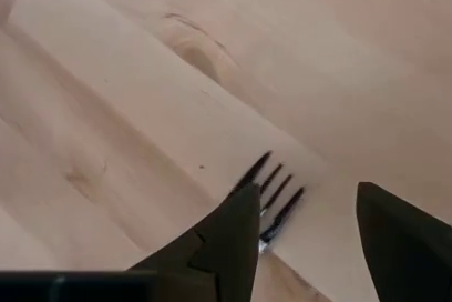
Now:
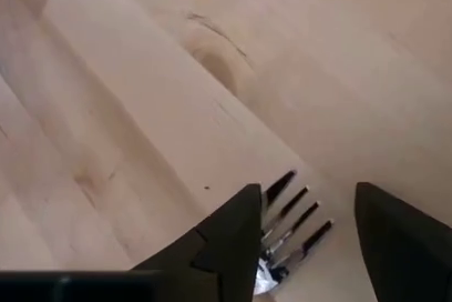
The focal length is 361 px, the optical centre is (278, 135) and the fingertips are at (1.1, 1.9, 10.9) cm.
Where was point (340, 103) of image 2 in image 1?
[314, 84]
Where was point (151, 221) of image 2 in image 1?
[149, 207]
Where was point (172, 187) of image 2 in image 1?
[167, 171]
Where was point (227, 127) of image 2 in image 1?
[215, 112]
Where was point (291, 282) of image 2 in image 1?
[283, 238]
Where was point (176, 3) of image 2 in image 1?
[151, 4]
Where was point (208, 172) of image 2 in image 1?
[202, 154]
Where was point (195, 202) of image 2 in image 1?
[191, 181]
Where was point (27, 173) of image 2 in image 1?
[10, 179]
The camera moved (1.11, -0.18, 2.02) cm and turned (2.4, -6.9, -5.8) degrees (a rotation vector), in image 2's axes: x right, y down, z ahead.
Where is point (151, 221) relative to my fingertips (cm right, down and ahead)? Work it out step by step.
Match in image 1: (149, 207)
Lens distortion: small
Corrected for the turn = (149, 207) rotated by (-2.4, 6.9, 5.8) degrees = (188, 209)
Parallax in x = 188 − 151 = 37 px
Pixels from centre = 188 − 278 = -90 px
Depth = (focal length × move right − pixels from centre × move ahead) ÷ parallax = (361 × 1.11 − (-90) × 2.02) ÷ 37 = (400.71 − (-181.8)) ÷ 37 = 582.51 ÷ 37 = 15.7 cm
Right of the camera = (x − centre x) × depth ÷ focal length = (151 − 278) × 15.7 ÷ 361 = -5.5 cm
Down from the camera = (y − centre y) × depth ÷ focal length = (221 − 135) × 15.7 ÷ 361 = 3.7 cm
From the fingertips = (right, down, depth) − fingertips = (-5.5, 3.7, 15.7) − (1.1, 1.9, 10.9) = (-6.6, 1.8, 4.8) cm
If I closed now, would that point be between the fingertips? no
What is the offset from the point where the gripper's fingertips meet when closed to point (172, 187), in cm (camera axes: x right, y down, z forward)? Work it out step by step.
Match in image 1: (167, 171)
Lens distortion: small
Corrected for the turn = (167, 171) rotated by (-2.4, 6.9, 5.8) degrees = (209, 176)
Parallax in x = 209 − 172 = 37 px
Pixels from centre = 209 − 278 = -69 px
Depth = (focal length × move right − pixels from centre × move ahead) ÷ parallax = (361 × 1.11 − (-69) × 2.02) ÷ 37 = (400.71 − (-139.38)) ÷ 37 = 540.09 ÷ 37 = 14.6 cm
Right of the camera = (x − centre x) × depth ÷ focal length = (172 − 278) × 14.6 ÷ 361 = -4.3 cm
Down from the camera = (y − centre y) × depth ÷ focal length = (187 − 135) × 14.6 ÷ 361 = 2.1 cm
From the fingertips = (right, down, depth) − fingertips = (-4.3, 2.1, 14.6) − (1.1, 1.9, 10.9) = (-5.4, 0.2, 3.7) cm
If I closed now, would that point be between the fingertips? no
